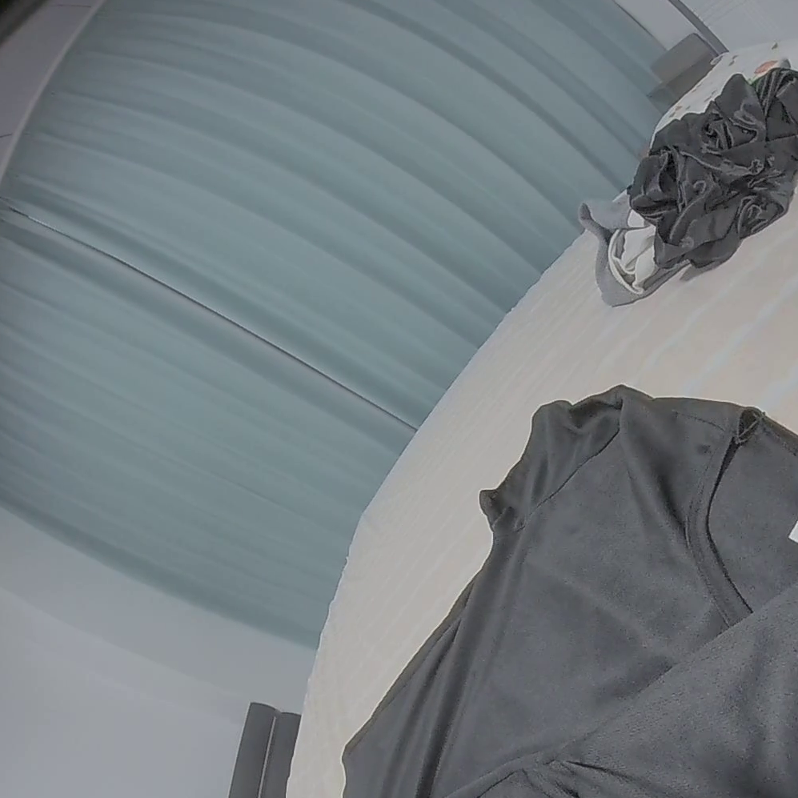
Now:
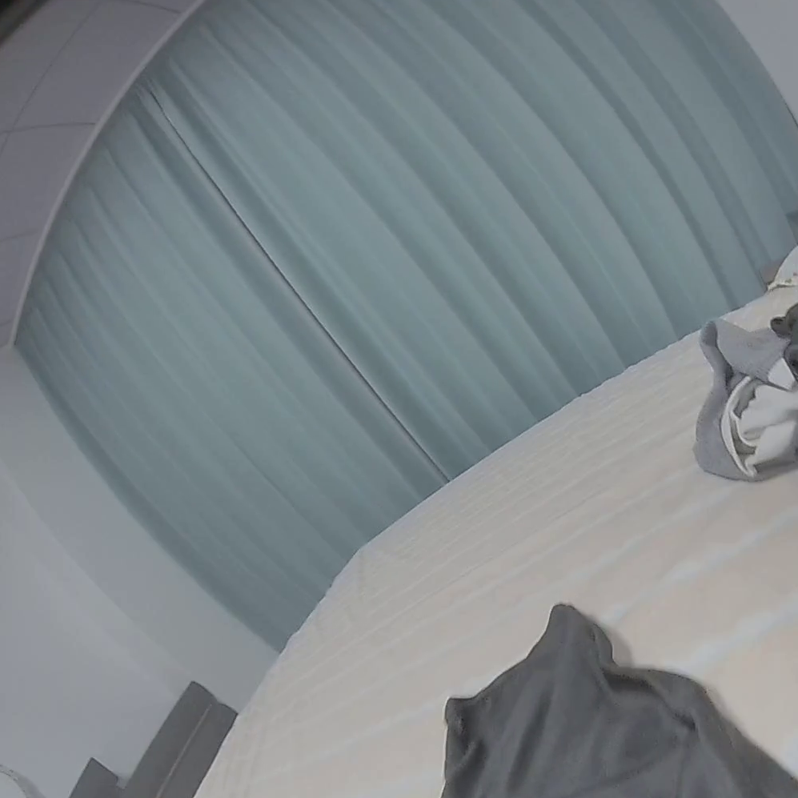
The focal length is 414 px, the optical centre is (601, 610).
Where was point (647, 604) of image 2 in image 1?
[591, 387]
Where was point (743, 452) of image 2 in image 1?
[630, 280]
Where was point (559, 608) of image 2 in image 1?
[537, 413]
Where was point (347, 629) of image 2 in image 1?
[381, 555]
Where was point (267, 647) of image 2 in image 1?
[307, 646]
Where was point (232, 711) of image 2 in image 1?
[296, 716]
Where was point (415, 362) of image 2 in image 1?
[354, 337]
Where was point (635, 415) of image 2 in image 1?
[559, 301]
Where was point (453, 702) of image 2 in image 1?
[484, 494]
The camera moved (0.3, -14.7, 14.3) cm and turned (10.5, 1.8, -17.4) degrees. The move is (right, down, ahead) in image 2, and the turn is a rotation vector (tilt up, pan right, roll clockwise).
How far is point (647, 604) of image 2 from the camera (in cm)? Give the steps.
In image 1: (591, 387)
Lens distortion: too large to triangulate
Depth by eye ≈ 29.4 cm
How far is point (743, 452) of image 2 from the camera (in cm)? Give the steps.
In image 1: (630, 280)
Lens distortion: too large to triangulate
Depth by eye ≈ 31.9 cm
